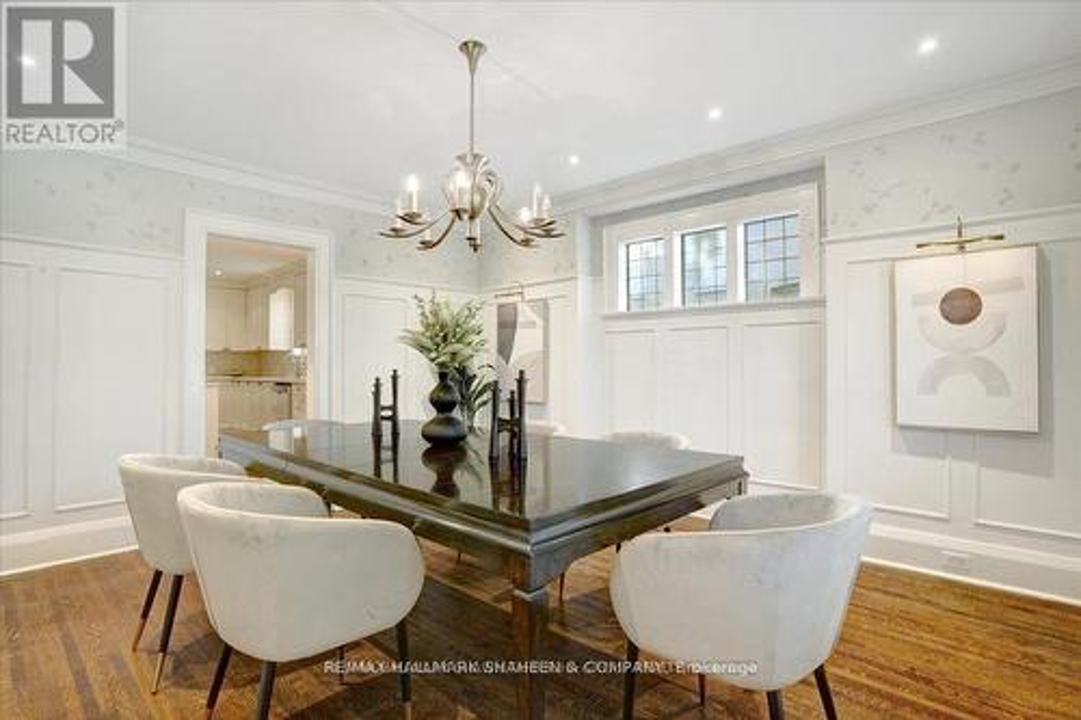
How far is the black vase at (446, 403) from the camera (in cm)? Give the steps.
Opposite edges: (444, 369), (443, 446)
True span: about 35.5 cm
Apparent span = sqrt((444 - 443)^2 + (446 - 369)^2) = 77 px
Focal length: about 530 px
Depth = focal length * true span / apparent span = 530 * 35.5 / 77 = 244.4 cm
